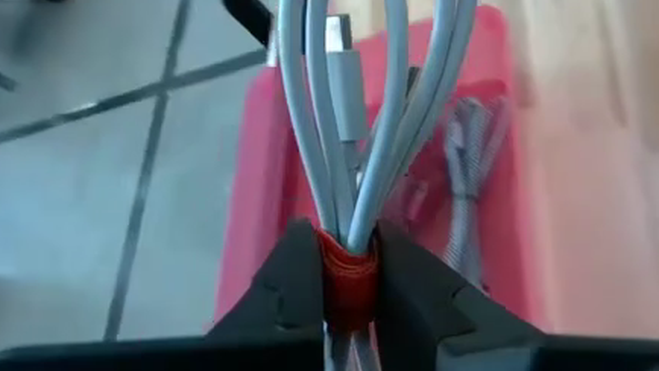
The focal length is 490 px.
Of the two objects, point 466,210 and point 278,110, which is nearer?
point 466,210

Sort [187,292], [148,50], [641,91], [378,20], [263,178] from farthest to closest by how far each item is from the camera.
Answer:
1. [148,50]
2. [187,292]
3. [378,20]
4. [263,178]
5. [641,91]

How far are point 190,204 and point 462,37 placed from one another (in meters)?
1.658

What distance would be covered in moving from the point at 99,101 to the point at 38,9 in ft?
4.223

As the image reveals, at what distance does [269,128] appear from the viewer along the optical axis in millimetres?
372

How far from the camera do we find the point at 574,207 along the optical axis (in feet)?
0.914

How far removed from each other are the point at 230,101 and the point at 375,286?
1.726 meters

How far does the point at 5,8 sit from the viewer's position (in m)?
3.280

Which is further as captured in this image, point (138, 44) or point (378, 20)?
point (138, 44)

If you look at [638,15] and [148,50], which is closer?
[638,15]

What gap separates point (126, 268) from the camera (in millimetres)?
1731

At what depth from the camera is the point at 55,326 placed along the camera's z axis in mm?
1837

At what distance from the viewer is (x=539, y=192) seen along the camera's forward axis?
11.51 inches

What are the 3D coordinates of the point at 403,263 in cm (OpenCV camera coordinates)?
(1.3, 1.3, 8.6)

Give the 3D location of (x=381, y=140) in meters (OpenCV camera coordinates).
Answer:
(0.010, -0.009, 0.098)

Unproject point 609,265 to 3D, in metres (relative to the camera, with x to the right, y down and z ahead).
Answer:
(0.145, 0.041, 0.260)

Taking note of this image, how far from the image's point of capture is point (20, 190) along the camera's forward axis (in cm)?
231.3

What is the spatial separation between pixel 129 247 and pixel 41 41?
174.8 cm

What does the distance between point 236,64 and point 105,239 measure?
83.0cm

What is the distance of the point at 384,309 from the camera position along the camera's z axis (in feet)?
0.303

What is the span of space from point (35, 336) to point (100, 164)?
70.9 centimetres

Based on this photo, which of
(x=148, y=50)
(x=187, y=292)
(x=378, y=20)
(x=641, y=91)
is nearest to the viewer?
(x=641, y=91)

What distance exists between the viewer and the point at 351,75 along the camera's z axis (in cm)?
10.6
